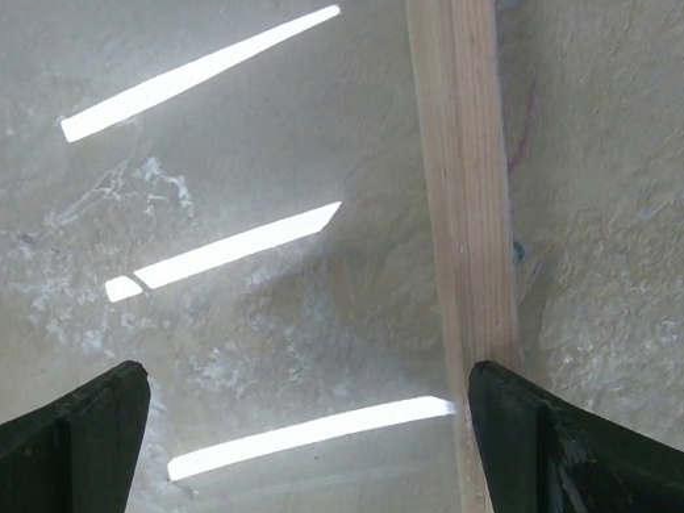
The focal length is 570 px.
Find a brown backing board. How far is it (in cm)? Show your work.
Position in the image: (453, 41)
Opposite edges: (441, 306), (513, 298)
Size in pixels = sqrt((513 - 441)^2 + (306 - 298)^2) = 72 px
True size: about 2.0 cm
Depth = focal length * true size / size in pixels = 570 * 2.0 / 72 = 15.8 cm
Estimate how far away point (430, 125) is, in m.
0.156
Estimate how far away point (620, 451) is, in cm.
8.6
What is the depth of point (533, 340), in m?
0.168
